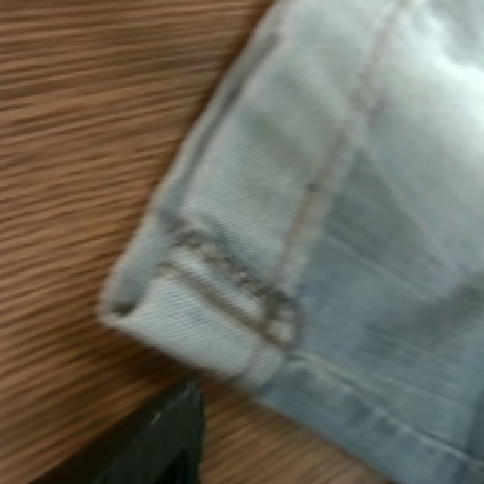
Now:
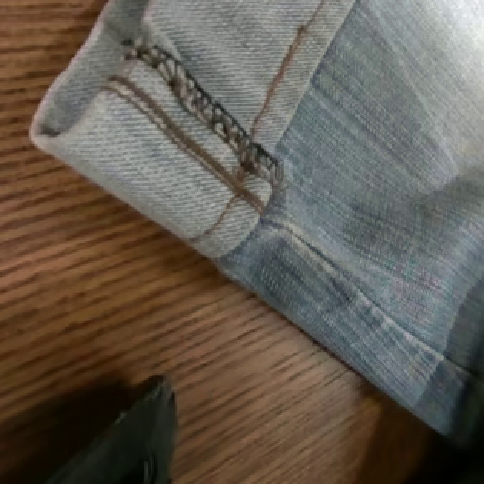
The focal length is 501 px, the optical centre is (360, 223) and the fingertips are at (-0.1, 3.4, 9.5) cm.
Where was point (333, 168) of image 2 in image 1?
[346, 295]
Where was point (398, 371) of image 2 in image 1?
[420, 471]
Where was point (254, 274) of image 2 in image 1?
[283, 401]
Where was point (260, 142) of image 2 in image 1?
[281, 287]
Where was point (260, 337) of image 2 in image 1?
[291, 449]
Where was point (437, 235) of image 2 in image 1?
[444, 344]
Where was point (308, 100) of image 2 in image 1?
[320, 243]
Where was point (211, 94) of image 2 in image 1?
[239, 257]
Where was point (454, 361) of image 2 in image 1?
[474, 456]
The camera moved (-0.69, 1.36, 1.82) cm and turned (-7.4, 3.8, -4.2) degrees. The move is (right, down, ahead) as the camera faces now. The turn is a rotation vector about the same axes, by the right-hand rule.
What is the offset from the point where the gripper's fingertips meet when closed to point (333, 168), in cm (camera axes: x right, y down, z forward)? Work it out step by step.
In image 1: (346, 295)
Lens distortion: small
With the camera's turn undone = (346, 295) rotated by (7.4, -3.8, 4.2) degrees = (310, 228)
Shift in y = 228 - 168 = 60 px
Pixels from centre = 228 - 223 = 5 px
Depth = (focal length * move down - pixels from centre * move ahead) / shift = (501 * 1.36 - 5 * 1.82) / 60 = (681.36 - 9.1) / 60 = 672.26 / 60 = 11.2 cm
Right of the camera = (x - centre x) * depth / focal length = (333 - 360) * 11.2 / 501 = -0.6 cm
Down from the camera = (y - centre y) * depth / focal length = (168 - 223) * 11.2 / 501 = -1.2 cm
From the fingertips = (right, down, depth) - fingertips = (-0.6, -1.2, 11.2) - (-0.1, 3.4, 9.5) = (-0.5, -4.6, 1.7) cm
Is that point where the fingertips would close? no
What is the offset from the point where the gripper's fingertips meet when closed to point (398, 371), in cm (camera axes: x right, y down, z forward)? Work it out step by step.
In image 1: (420, 471)
Lens distortion: small
With the camera's turn undone = (420, 471) rotated by (7.4, -3.8, 4.2) degrees = (369, 396)
Shift in x = 369 - 398 = -29 px
Pixels from centre = 369 - 360 = 9 px
Depth = (focal length * move right - pixels from centre * move ahead) / shift = (501 * (-0.69) - 9 * 1.82) / (-29) = (-345.69 - 16.38) / (-29) = -362.07 / (-29) = 12.5 cm
Right of the camera = (x - centre x) * depth / focal length = (398 - 360) * 12.5 / 501 = 0.9 cm
Down from the camera = (y - centre y) * depth / focal length = (371 - 223) * 12.5 / 501 = 3.7 cm
From the fingertips = (right, down, depth) - fingertips = (0.9, 3.7, 12.5) - (-0.1, 3.4, 9.5) = (1.0, 0.3, 3.0) cm
Is that point where the fingertips would close? no
